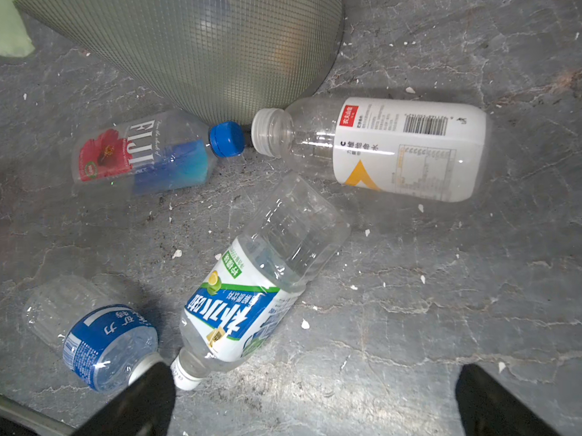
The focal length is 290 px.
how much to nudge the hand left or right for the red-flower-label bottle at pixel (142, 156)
left: 16.6 centimeters

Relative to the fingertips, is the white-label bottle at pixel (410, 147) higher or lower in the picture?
higher

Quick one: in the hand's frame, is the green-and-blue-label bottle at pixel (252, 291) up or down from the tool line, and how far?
down: 6.3 centimeters

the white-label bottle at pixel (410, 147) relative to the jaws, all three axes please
right: 6.0 centimeters / up: 3.4 centimeters / forward: 13.5 centimeters

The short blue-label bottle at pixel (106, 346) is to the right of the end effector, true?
no

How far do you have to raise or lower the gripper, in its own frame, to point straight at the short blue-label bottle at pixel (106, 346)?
down: 12.9 centimeters

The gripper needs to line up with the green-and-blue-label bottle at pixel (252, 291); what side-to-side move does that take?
left: 5.3 centimeters

